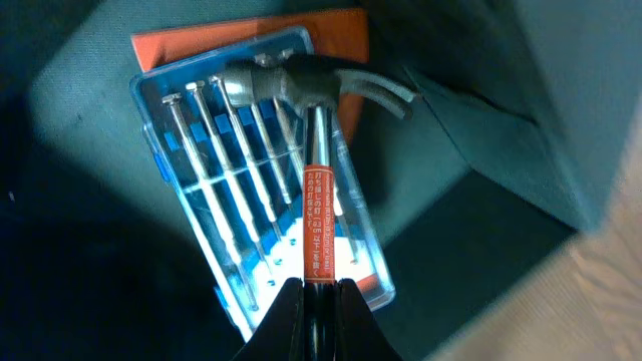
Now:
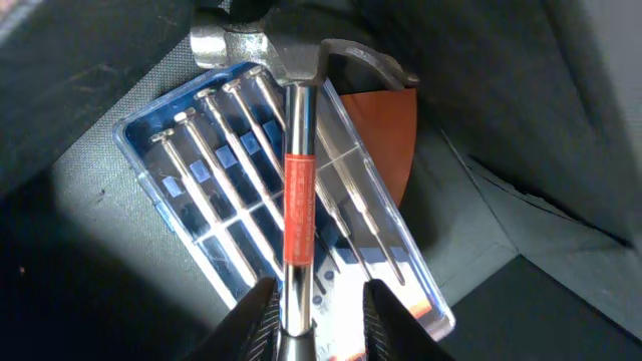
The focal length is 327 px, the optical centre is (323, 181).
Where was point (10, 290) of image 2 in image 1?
[6, 214]
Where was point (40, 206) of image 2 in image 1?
[21, 133]
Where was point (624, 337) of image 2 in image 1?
[545, 217]
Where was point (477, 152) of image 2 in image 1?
[422, 65]
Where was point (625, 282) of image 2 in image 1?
[538, 161]
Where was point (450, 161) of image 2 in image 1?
[402, 80]
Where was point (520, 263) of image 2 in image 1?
[469, 174]
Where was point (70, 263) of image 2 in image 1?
[58, 188]
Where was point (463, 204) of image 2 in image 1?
[416, 120]
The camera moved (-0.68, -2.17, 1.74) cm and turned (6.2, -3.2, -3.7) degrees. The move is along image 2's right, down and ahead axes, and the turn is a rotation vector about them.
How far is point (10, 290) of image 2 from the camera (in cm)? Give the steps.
Same point in image 1: (6, 214)
Lens distortion: small
Without the rotation = (6, 214) rotated by (-6.2, 3.2, 3.7) degrees = (33, 228)
Disparity in y = 228 - 290 = -62 px
Pixels from centre = 228 - 181 = 47 px
Depth = (focal length × move down - pixels from centre × move ahead) / disparity = (327 × (-2.17) - 47 × 1.74) / (-62) = (-709.59 - 81.78) / (-62) = -791.37 / (-62) = 12.8 cm
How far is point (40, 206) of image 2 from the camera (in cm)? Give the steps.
Same point in image 1: (21, 133)
Lens distortion: small
Without the rotation = (21, 133) rotated by (-6.2, 3.2, 3.7) degrees = (59, 153)
Disparity in y = 153 - 206 = -53 px
Pixels from centre = 153 - 181 = -28 px
Depth = (focal length × move down - pixels from centre × move ahead) / disparity = (327 × (-2.17) - (-28) × 1.74) / (-53) = (-709.59 - (-48.72)) / (-53) = -660.87 / (-53) = 12.5 cm
